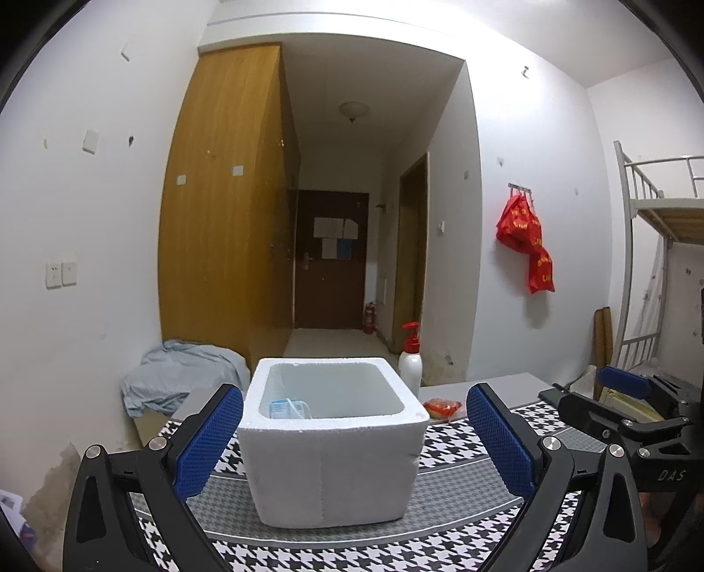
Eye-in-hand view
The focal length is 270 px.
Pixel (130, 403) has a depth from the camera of 0.84 m.
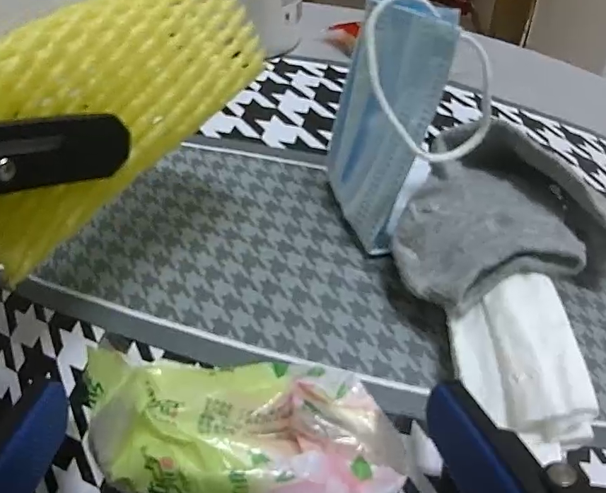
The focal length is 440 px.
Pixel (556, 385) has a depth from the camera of 0.11 m.
